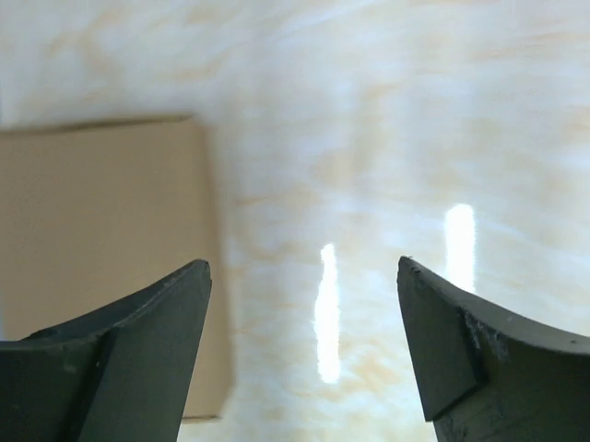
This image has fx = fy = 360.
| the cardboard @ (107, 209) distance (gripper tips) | 255 millimeters |
